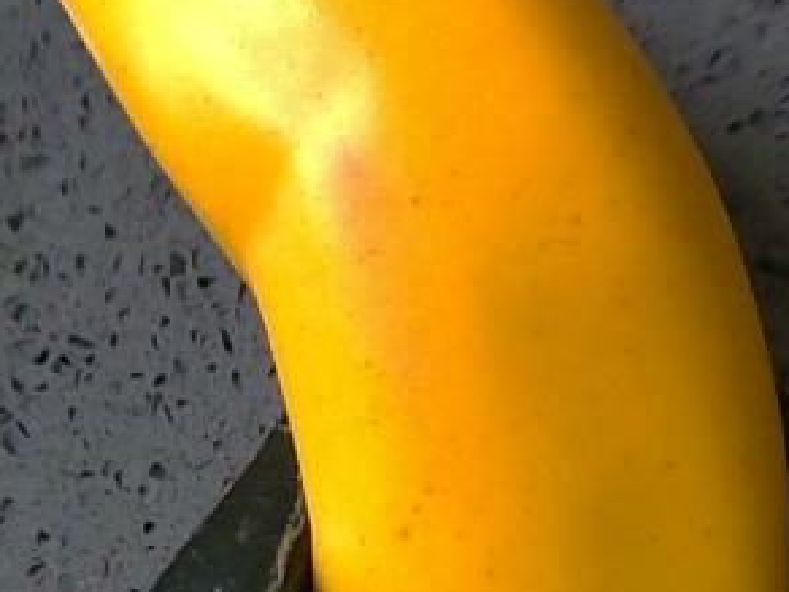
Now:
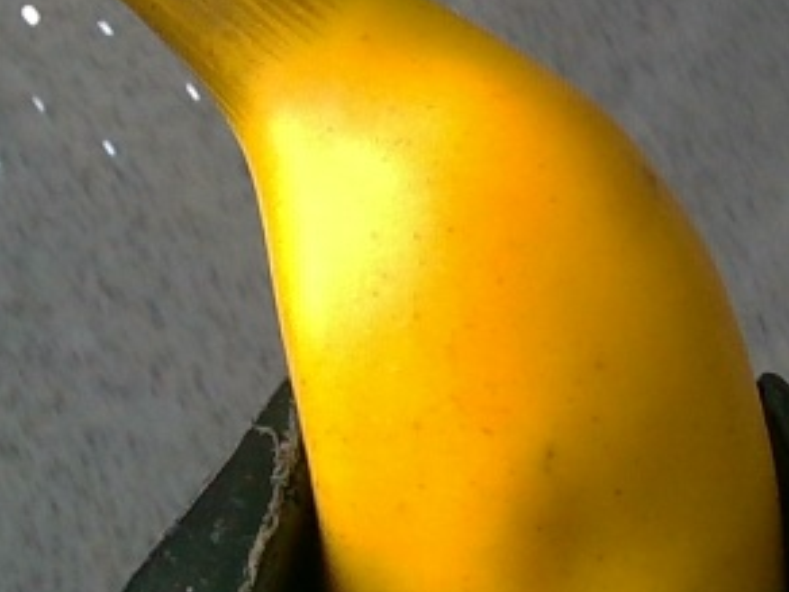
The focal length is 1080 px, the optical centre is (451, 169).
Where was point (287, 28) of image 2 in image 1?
moved
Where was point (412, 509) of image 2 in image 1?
moved
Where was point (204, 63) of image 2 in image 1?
moved
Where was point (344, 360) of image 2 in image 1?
moved
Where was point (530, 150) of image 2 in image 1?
moved
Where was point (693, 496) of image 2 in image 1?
moved
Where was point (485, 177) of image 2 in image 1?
moved
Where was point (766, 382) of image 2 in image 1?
on the gripper
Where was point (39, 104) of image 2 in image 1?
out of view
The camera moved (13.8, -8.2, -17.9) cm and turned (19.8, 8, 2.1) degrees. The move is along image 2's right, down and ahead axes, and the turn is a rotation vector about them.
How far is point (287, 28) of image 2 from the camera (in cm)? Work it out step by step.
Match in image 1: it moved, so can't triangulate
Estimated depth ≈ 9.3 cm
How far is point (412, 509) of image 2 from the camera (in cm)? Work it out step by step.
Match in image 1: it moved, so can't triangulate
Estimated depth ≈ 7.3 cm
